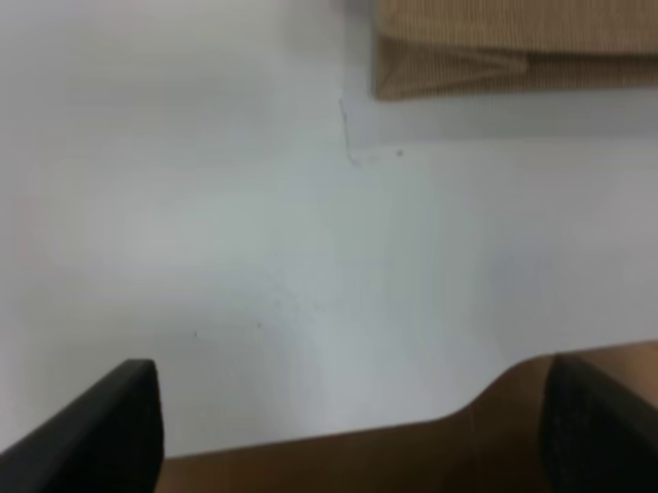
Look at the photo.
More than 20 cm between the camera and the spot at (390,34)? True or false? true
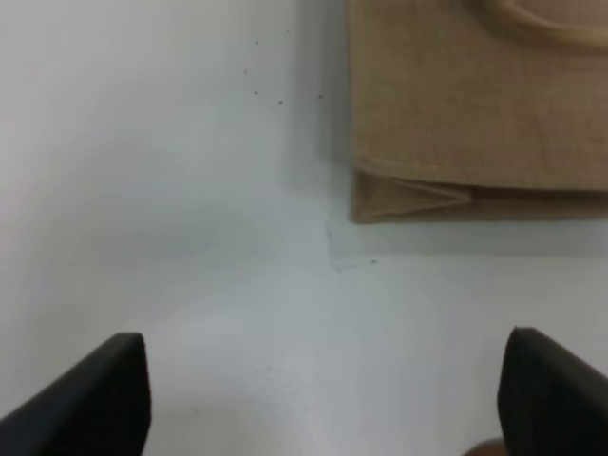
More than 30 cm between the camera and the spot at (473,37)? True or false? true
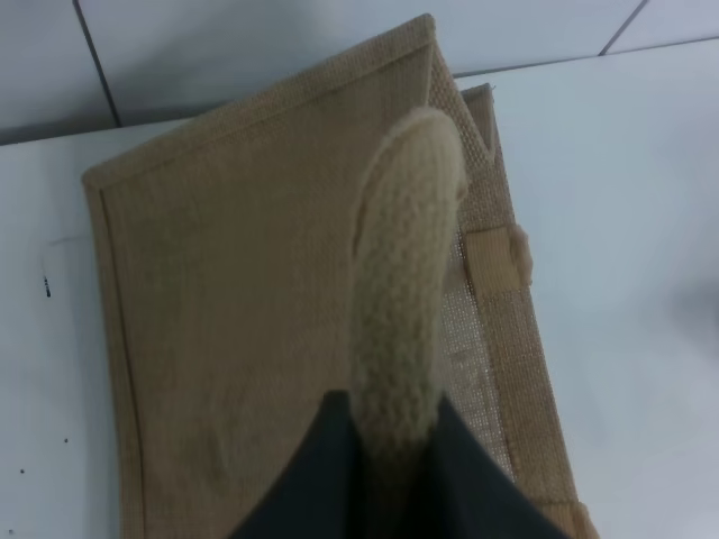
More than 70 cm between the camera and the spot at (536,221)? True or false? false
